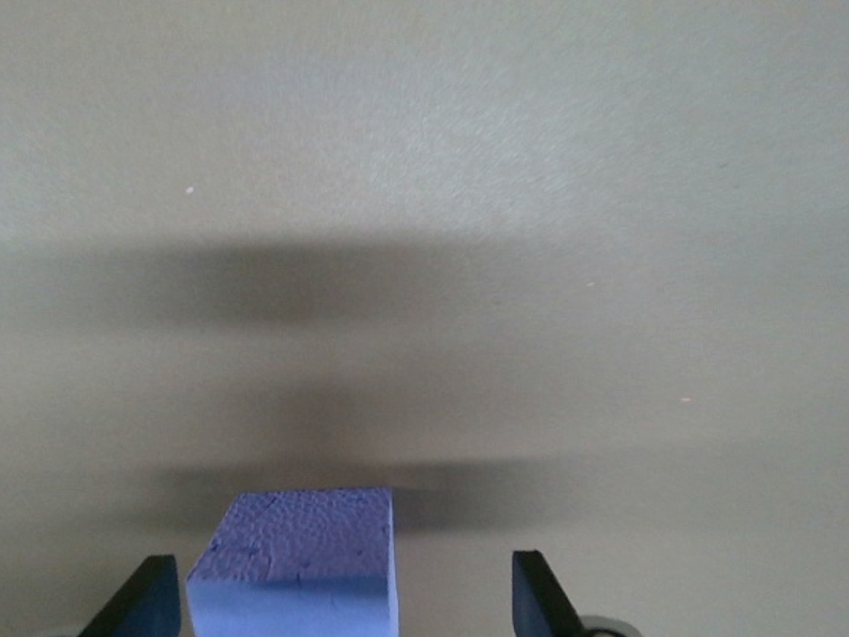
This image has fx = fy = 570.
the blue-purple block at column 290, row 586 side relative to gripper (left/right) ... left
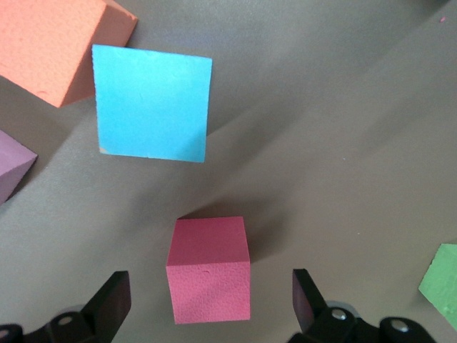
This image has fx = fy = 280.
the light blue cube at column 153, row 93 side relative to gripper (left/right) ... left
